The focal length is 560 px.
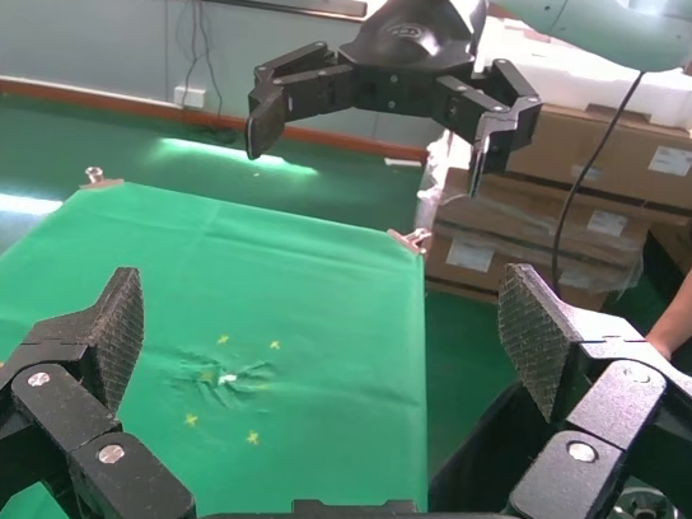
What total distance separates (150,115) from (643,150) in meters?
2.46

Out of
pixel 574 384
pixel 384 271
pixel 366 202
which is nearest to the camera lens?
pixel 574 384

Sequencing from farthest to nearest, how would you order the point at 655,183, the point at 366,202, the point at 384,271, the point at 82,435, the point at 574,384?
the point at 366,202 → the point at 655,183 → the point at 384,271 → the point at 574,384 → the point at 82,435

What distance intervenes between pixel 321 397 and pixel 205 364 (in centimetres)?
14.0

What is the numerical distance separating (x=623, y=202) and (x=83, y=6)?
2.75 meters

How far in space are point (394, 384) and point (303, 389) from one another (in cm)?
10.9

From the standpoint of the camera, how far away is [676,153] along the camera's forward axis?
5.631 ft

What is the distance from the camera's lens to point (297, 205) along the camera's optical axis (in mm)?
2487

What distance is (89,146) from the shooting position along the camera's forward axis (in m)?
2.69

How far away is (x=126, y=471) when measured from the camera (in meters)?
0.08

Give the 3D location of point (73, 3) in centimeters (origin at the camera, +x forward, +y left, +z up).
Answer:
(280.8, 146.5, 138.1)

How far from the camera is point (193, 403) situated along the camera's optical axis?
58.7cm

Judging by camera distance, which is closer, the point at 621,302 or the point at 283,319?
the point at 283,319

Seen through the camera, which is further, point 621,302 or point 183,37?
point 183,37

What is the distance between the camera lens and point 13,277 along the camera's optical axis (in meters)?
0.71

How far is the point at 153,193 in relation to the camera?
955 mm

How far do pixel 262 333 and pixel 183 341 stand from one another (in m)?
0.10

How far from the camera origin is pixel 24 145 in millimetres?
2613

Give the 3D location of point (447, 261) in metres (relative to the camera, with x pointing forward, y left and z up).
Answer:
(1.998, -0.349, -0.006)

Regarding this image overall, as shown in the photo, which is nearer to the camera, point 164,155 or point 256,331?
point 256,331

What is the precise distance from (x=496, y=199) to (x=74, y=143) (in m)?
2.10

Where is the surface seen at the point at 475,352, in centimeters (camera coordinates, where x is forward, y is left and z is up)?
(185.2, -41.2, -30.3)

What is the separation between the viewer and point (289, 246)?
0.87 metres
